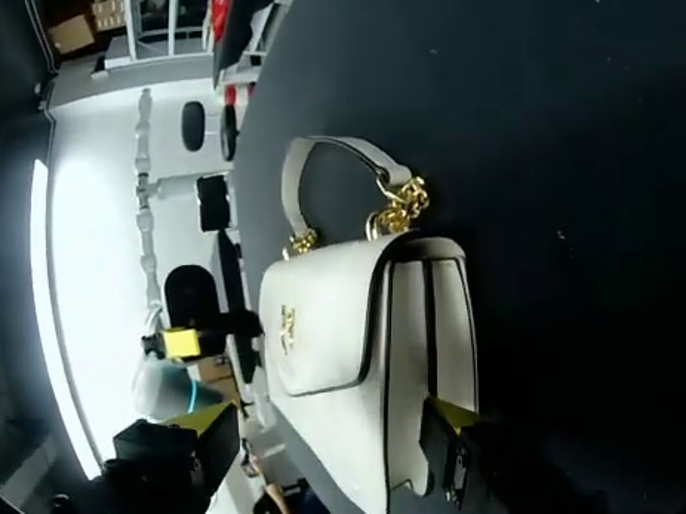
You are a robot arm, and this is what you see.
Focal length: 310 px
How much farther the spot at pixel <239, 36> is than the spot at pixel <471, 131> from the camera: 68 cm.
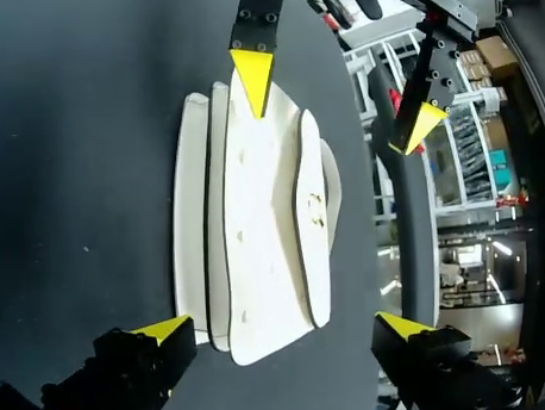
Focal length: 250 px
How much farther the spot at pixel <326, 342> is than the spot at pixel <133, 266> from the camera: 15 cm.
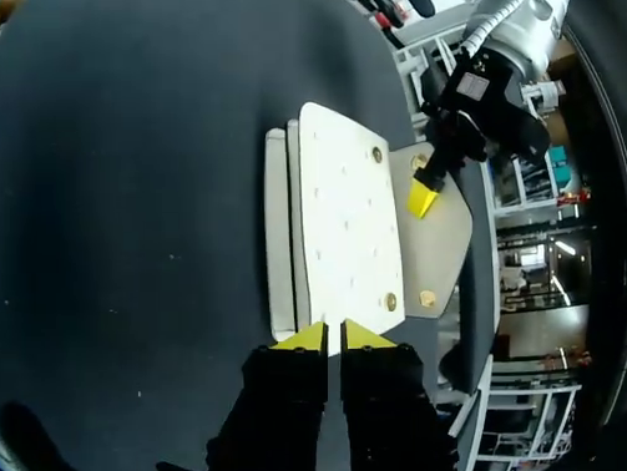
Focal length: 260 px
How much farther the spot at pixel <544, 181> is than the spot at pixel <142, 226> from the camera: 163 cm.
